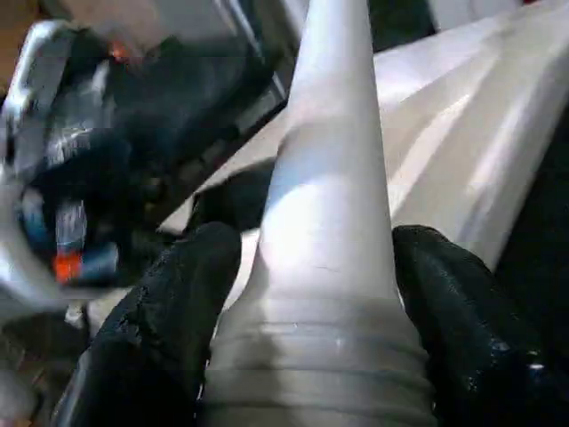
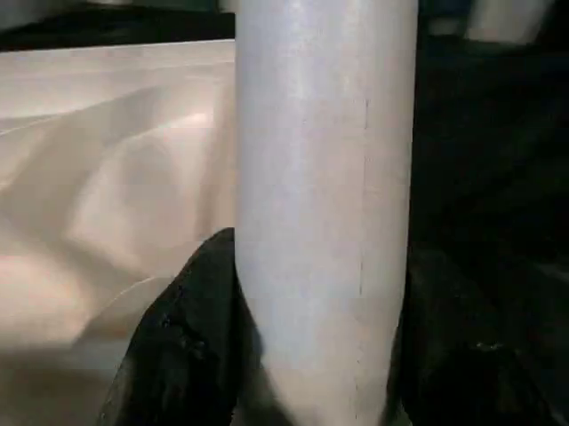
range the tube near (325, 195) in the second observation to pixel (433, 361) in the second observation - 4 cm
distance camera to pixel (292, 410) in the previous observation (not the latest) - 6 cm
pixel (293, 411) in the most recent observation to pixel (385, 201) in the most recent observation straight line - 5 cm
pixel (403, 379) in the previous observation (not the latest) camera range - 7 cm
